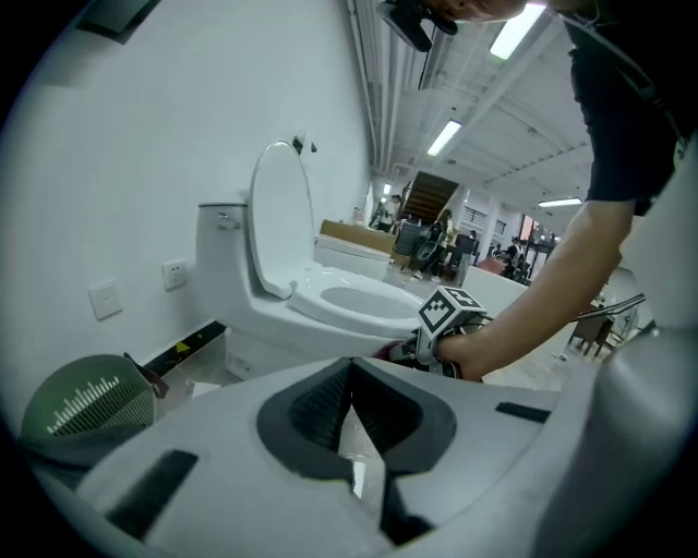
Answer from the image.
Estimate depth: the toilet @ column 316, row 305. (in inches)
13.8 in

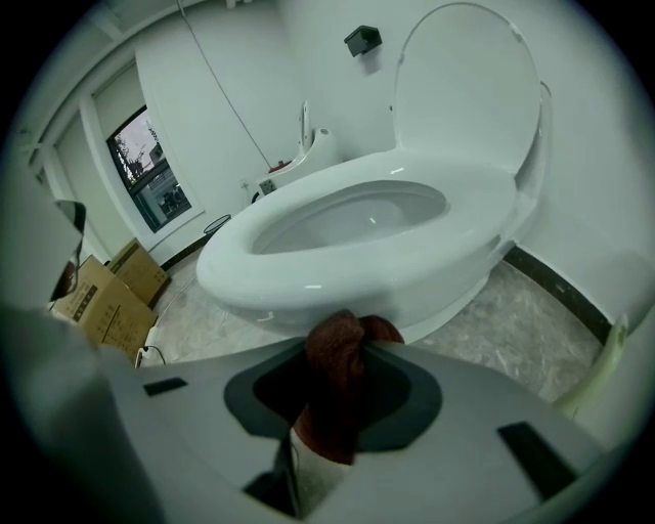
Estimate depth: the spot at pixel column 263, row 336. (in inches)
21.2 in

